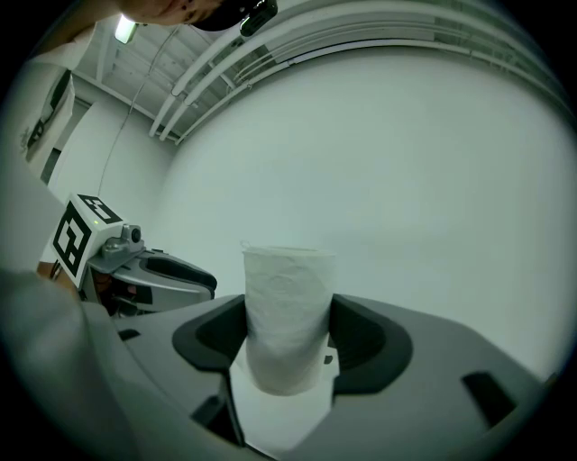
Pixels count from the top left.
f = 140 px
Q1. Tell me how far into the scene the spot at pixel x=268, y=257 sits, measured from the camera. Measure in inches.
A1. The camera sees the spot at pixel x=268, y=257 at a depth of 2.6 in.

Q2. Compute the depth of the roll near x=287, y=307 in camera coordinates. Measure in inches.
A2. The depth of the roll near x=287, y=307 is 2.4 in.

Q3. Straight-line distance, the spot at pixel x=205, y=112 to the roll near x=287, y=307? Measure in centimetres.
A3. The actual distance between the spot at pixel x=205, y=112 and the roll near x=287, y=307 is close to 217.1 cm.

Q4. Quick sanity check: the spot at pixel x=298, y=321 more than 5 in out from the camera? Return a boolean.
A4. false

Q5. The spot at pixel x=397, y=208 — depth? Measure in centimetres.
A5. The distance from the camera to the spot at pixel x=397, y=208 is 25.9 cm.

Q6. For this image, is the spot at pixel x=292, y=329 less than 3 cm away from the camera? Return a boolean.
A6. false

